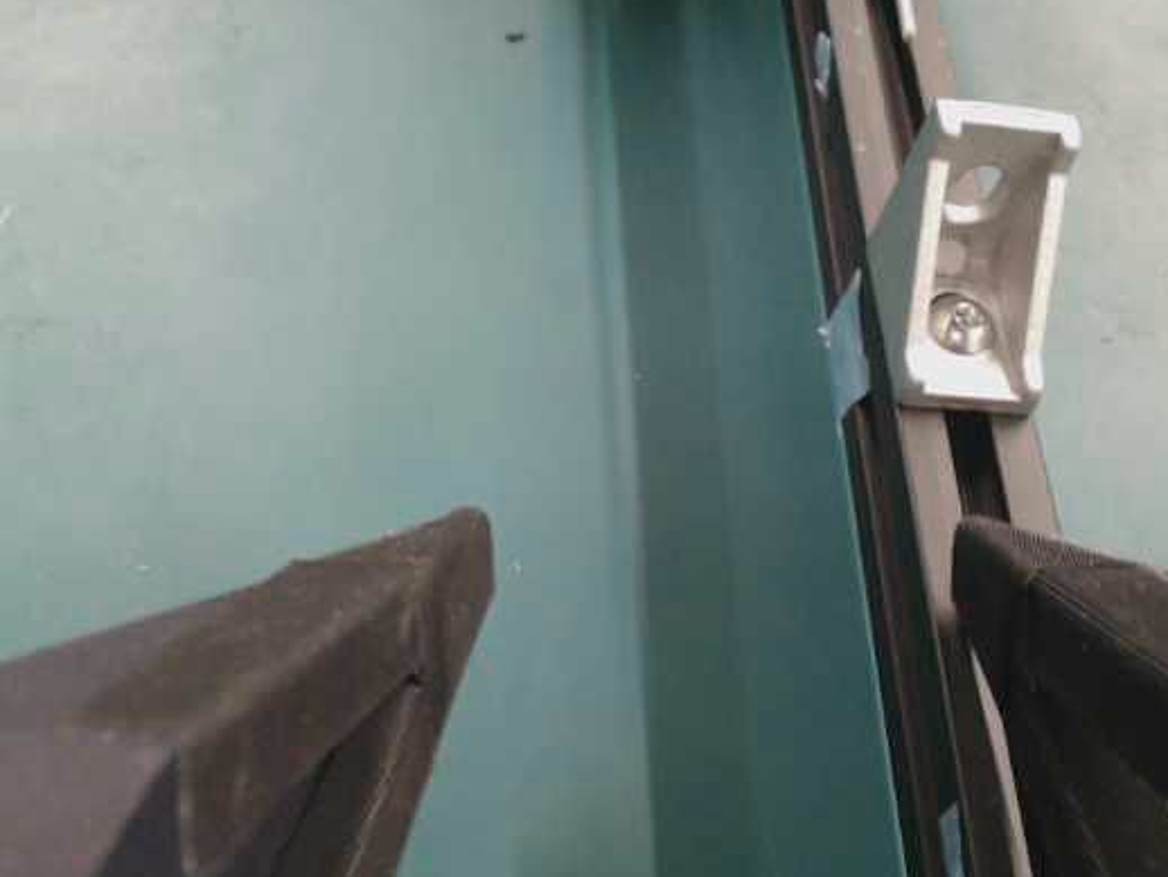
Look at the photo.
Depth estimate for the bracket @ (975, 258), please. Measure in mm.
The camera sees the bracket @ (975, 258) at a depth of 193 millimetres.

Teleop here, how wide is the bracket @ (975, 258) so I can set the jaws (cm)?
The real width of the bracket @ (975, 258) is roughly 2.5 centimetres.

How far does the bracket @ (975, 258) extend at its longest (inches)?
The maximum extent of the bracket @ (975, 258) is roughly 1.5 inches.

